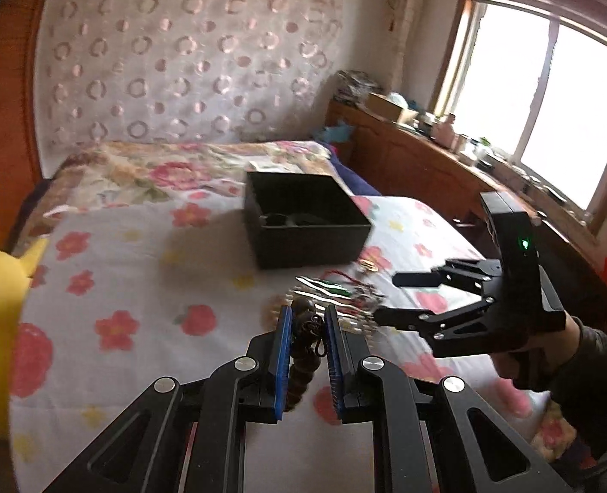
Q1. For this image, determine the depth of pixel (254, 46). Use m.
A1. about 1.516 m

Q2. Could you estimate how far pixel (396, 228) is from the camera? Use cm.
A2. about 42.0 cm

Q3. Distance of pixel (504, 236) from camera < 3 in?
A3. no

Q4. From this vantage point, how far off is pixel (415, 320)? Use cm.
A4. about 19.6 cm

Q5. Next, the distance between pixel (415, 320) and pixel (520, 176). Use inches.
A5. about 64.9 in

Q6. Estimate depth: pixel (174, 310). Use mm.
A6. about 217 mm

